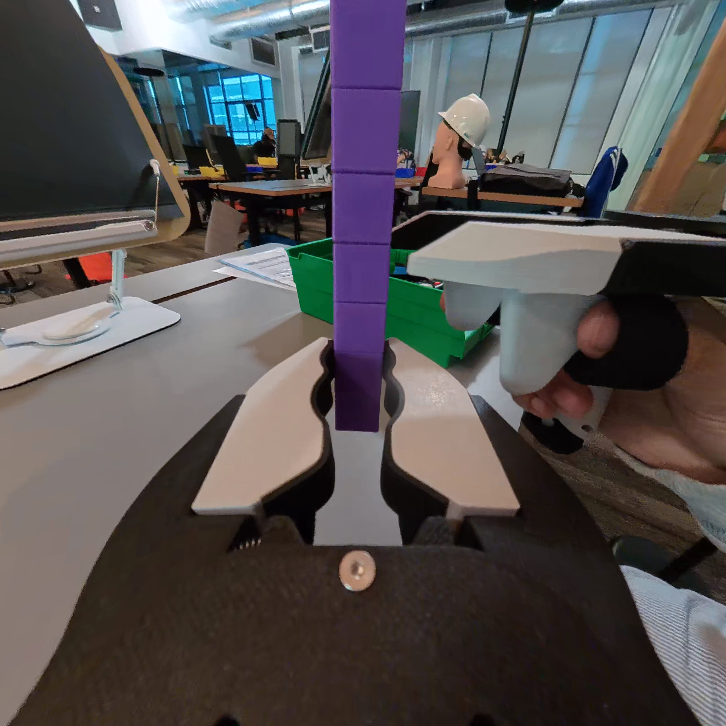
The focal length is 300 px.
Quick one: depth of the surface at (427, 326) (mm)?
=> ~358 mm
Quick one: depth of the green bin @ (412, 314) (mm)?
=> ~363 mm
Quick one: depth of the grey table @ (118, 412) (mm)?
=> ~304 mm
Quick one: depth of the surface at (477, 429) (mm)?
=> ~82 mm
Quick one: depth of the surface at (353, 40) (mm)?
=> ~79 mm
